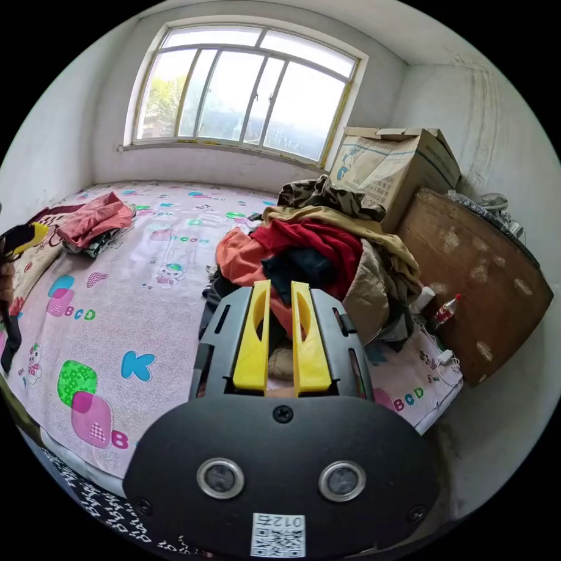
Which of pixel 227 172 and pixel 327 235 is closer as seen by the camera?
pixel 327 235

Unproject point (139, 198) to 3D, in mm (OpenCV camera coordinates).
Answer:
(-1241, -722, 1088)

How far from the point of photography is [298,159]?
6.442ft

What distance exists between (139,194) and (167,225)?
892 millimetres

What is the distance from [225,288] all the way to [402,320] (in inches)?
25.67

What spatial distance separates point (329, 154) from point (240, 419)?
8.942 ft

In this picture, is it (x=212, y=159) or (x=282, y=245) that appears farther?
(x=212, y=159)

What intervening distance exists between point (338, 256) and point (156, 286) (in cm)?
60.8

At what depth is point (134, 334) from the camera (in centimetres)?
35.6

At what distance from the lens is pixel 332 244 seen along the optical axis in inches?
18.66

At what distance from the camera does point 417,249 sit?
3.141 ft

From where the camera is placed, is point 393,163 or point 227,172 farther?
point 227,172

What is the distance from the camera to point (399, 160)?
0.95m

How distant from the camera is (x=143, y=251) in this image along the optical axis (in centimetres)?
61.7

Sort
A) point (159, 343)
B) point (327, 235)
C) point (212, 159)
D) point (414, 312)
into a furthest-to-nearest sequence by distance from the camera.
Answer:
1. point (212, 159)
2. point (414, 312)
3. point (327, 235)
4. point (159, 343)

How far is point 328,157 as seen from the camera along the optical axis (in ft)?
6.52

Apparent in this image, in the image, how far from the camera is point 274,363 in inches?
16.22

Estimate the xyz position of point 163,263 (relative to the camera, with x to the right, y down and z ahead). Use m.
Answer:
(-0.479, -0.069, 0.602)

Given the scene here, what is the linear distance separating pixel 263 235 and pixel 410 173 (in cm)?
124.6

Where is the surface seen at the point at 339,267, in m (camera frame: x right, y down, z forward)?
(0.167, -0.037, 0.467)

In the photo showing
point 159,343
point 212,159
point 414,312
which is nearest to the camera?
point 159,343

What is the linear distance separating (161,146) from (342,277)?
2.38 meters

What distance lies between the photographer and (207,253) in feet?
2.39
